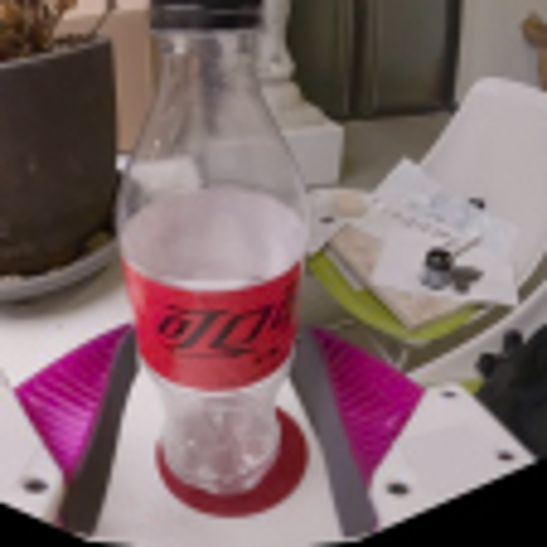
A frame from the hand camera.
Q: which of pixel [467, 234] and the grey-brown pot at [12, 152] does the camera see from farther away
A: Pixel [467, 234]
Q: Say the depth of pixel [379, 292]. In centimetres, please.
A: 76.6 cm
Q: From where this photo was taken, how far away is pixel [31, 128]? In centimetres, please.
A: 26.1 cm
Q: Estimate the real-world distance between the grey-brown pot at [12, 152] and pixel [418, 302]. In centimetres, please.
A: 67.3 cm
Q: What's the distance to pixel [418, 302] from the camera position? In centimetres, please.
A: 73.6 cm
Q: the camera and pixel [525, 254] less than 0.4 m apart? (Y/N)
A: N
